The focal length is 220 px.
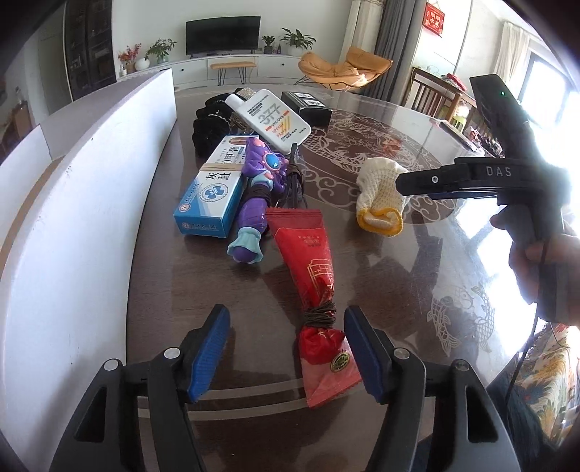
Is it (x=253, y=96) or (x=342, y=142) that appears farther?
(x=342, y=142)

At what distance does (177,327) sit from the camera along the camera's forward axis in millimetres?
118

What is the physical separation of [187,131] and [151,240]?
0.634ft

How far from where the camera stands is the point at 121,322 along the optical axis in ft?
0.36

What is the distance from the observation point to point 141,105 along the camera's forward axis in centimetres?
14.4

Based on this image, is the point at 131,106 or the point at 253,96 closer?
the point at 131,106

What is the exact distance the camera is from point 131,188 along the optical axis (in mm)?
146

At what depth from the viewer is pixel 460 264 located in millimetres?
172

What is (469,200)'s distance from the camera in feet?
0.82

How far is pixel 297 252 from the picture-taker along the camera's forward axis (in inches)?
4.42

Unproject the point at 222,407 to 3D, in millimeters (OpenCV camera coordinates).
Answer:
(-33, 85, 96)

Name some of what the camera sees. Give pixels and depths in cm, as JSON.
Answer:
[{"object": "white bottle", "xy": [272, 118], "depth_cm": 21.4}, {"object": "blue-and-white box", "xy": [214, 192], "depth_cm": 14.7}, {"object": "red packet", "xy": [308, 254], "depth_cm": 11.2}, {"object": "purple toy", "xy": [259, 189], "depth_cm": 15.7}]

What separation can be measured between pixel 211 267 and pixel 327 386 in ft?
0.34

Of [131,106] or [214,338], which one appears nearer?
[214,338]

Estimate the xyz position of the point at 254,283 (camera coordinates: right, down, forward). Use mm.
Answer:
(-19, 21, 142)

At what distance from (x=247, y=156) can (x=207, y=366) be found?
155 millimetres

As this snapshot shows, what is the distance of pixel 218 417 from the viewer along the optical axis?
92 mm

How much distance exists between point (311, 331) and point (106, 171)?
0.517ft
